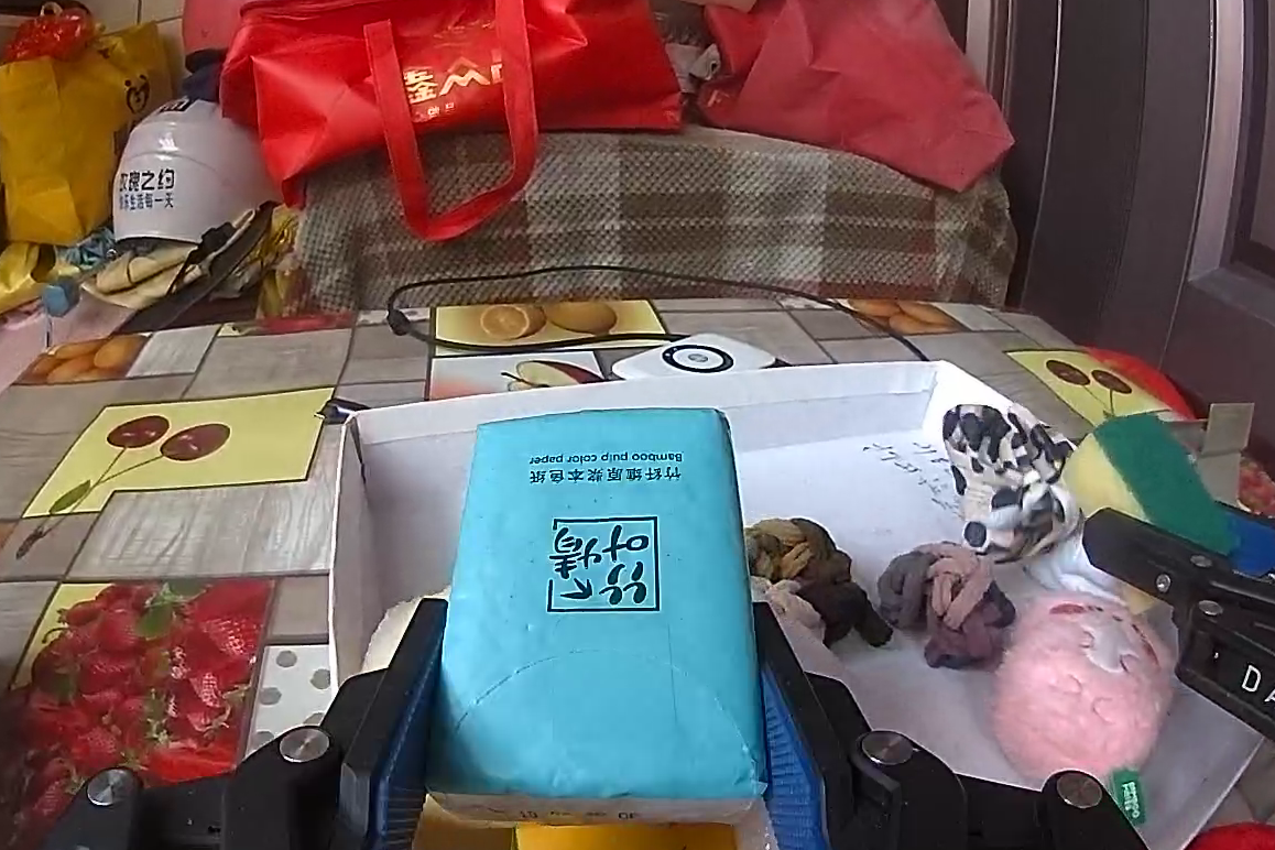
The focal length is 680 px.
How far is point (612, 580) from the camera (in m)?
0.101
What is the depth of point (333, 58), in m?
0.463
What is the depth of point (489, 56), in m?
0.470
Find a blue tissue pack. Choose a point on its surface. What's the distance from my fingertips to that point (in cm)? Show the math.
Where the fingertips would meet: pixel (590, 633), depth ≈ 13.1 cm
Blue tissue pack: pixel (597, 653), depth ≈ 9.4 cm
Forward = object depth - fingertip depth = 9.4 - 13.1 = -3.7 cm
Right of the fingertips ≈ 0.1 cm
Down from the fingertips ≈ -0.7 cm
Total distance = sqrt(forward^2 + right^2 + down^2) = sqrt((-3.7)^2 + 0.1^2 + (-0.7)^2) = 3.8 cm
